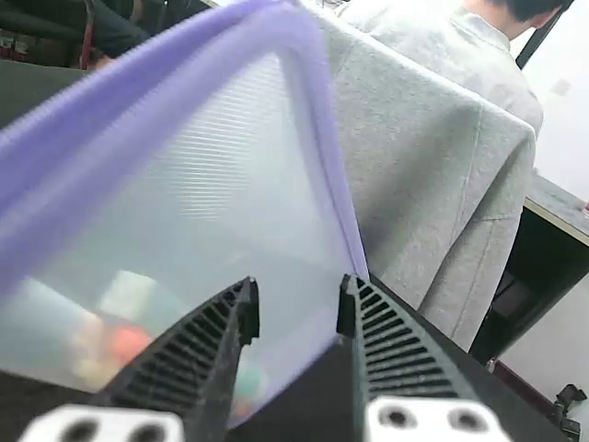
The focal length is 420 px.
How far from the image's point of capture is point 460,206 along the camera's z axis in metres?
0.52

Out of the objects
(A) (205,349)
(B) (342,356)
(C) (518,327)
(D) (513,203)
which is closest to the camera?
(A) (205,349)

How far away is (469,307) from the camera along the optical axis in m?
0.53

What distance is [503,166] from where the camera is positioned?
0.51m

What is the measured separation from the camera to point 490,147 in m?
0.51

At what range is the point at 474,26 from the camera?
63.6 cm

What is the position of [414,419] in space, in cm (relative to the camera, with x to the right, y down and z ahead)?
(2.3, 3.7, 7.6)

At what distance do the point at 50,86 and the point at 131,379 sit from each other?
557 mm

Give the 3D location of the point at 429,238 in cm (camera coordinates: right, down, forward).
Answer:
(17.7, 2.7, 52.8)

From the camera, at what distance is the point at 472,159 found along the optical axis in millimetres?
516

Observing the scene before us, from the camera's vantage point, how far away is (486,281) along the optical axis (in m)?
0.53

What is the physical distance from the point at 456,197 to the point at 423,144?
79 millimetres

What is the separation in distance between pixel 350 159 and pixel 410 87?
0.12 m

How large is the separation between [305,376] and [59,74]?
51.2 centimetres

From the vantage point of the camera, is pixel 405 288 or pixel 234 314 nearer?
pixel 234 314

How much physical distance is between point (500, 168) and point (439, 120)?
94mm

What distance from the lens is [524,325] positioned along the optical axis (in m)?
1.50

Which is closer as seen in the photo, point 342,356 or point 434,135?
point 342,356

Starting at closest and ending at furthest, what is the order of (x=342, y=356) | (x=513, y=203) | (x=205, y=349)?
(x=205, y=349), (x=342, y=356), (x=513, y=203)

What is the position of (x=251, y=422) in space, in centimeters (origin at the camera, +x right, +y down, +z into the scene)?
(-2.5, 13.9, 28.4)

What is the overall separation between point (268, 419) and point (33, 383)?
0.489 ft

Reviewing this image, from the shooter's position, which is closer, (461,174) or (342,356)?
(342,356)

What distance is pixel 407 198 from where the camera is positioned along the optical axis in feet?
1.79
